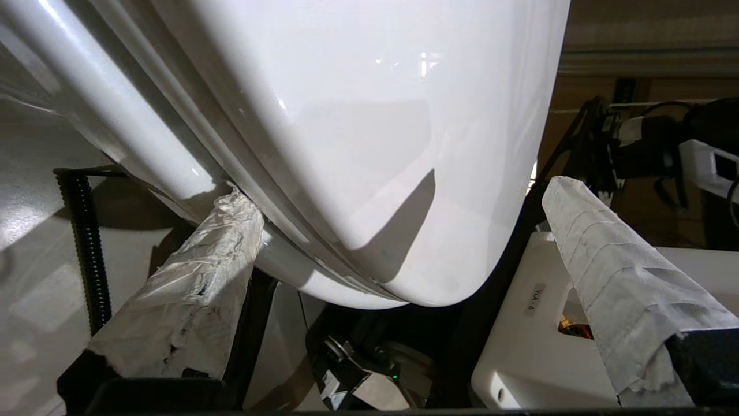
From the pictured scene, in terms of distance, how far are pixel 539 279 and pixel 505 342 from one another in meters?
0.067

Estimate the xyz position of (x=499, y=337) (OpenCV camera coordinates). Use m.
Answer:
(0.112, 0.106, 0.321)

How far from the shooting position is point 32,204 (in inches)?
15.98

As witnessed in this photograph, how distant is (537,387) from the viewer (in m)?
0.293

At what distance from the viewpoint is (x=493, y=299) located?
350 millimetres

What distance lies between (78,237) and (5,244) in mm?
62

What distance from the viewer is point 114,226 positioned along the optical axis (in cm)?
46.8

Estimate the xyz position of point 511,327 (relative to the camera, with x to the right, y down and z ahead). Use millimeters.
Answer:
(122, 98, 322)

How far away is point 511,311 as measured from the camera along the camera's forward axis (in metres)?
0.330

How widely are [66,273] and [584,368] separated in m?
0.547

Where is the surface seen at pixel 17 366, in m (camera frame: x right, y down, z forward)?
(-0.391, 0.169, 0.413)

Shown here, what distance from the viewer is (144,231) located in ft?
1.617

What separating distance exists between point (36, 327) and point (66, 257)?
82mm

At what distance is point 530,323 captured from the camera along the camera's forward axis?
318 mm

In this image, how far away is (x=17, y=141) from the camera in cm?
39.0

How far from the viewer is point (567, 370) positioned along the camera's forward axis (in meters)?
0.285

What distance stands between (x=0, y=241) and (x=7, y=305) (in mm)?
70
